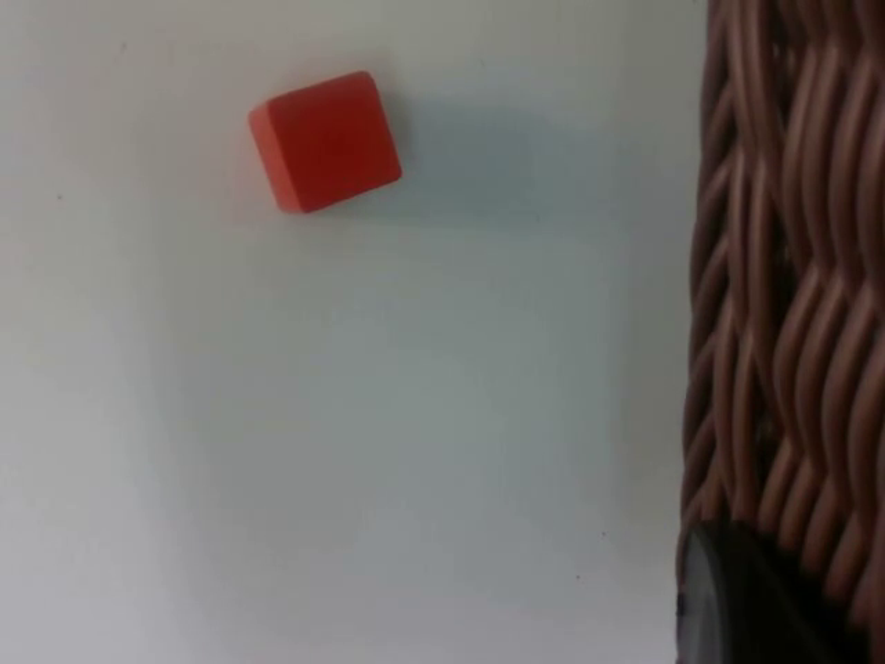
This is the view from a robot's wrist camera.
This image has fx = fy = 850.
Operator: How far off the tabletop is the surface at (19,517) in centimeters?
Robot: 0.0 centimetres
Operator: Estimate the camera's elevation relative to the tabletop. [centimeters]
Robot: 24.7 centimetres
